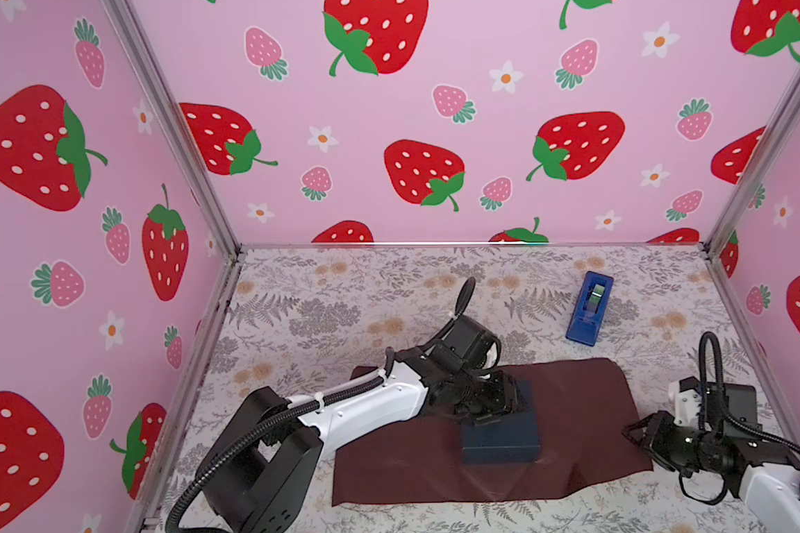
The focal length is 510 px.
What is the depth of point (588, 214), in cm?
122.0
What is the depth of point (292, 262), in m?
1.212
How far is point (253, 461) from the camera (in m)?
0.492
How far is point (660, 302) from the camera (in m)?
1.141
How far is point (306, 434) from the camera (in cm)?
47.3
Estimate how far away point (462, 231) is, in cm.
124.7
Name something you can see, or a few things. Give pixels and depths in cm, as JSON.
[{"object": "dark navy gift box", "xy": [494, 443], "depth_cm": 84.1}, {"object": "blue tape dispenser", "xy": [586, 319], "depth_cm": 102.0}]
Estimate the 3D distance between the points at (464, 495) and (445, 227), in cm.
63.3
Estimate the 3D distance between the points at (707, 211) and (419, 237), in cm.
69.8
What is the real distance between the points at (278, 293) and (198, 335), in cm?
19.4
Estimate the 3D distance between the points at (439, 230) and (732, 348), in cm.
69.7
